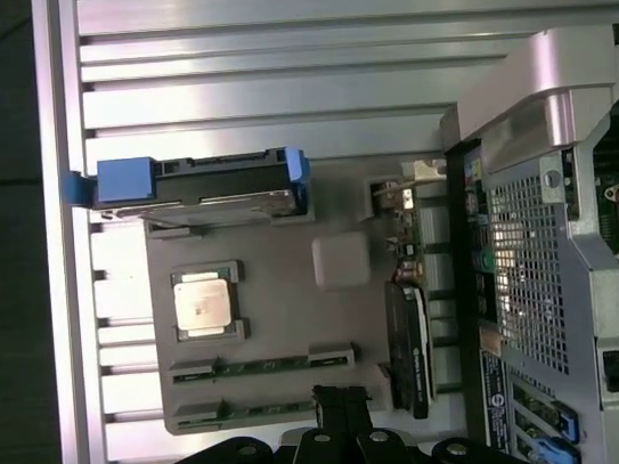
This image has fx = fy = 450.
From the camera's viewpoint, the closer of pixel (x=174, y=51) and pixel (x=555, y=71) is pixel (x=555, y=71).
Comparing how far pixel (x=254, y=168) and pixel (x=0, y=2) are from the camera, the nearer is pixel (x=254, y=168).
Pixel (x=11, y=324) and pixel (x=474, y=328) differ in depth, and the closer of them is pixel (x=474, y=328).
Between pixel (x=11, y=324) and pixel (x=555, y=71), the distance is 143.4 centimeters.
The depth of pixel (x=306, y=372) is 36.3 centimeters.
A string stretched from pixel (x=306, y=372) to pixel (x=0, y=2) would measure 149.1 centimeters.
